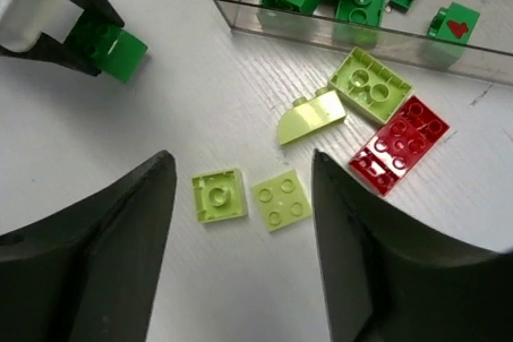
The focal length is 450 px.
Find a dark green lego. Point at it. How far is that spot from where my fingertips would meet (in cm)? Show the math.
Where the fingertips would meet: at (243, 162), depth ≈ 14.9 cm
Dark green lego: at (111, 49), depth ≈ 30.3 cm
Ahead = object depth − fingertip depth = 30.3 − 14.9 = 15.4 cm
Right of the fingertips ≈ -9.7 cm
Down from the fingertips ≈ -6.0 cm
Straight-line distance = √(ahead² + right² + down²) = √(15.4² + (-9.7)² + (-6.0)²) = 19.2 cm
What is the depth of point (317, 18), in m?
0.267
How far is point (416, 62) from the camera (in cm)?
30.6
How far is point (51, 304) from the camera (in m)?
0.067
